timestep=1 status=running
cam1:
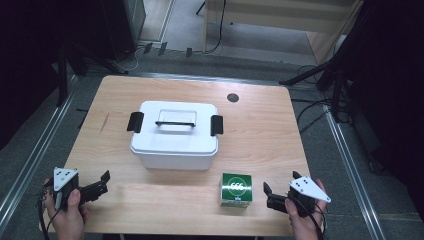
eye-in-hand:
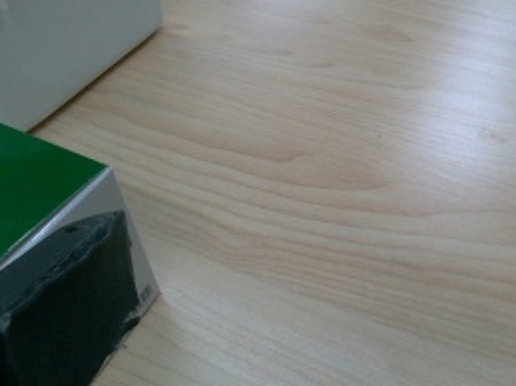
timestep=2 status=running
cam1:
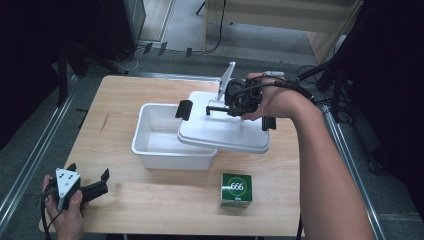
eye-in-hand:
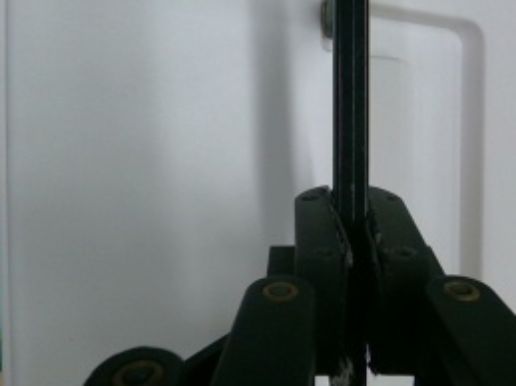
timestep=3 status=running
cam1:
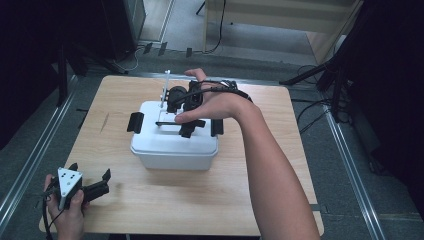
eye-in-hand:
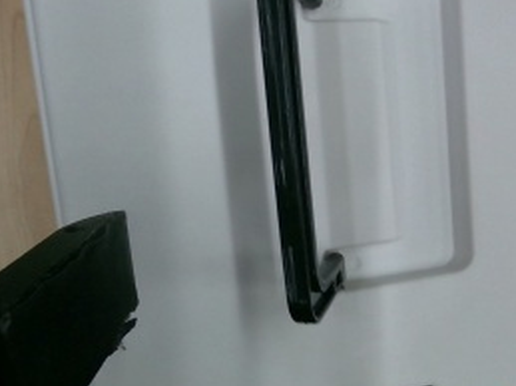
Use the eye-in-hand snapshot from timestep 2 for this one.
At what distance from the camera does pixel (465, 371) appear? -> approximately 6 cm
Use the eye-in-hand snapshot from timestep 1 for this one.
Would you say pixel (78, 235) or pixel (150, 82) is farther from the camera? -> pixel (150, 82)
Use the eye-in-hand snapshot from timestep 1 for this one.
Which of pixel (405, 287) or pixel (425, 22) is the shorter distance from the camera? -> pixel (405, 287)
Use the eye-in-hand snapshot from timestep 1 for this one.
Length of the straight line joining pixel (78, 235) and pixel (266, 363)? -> approximately 11 cm
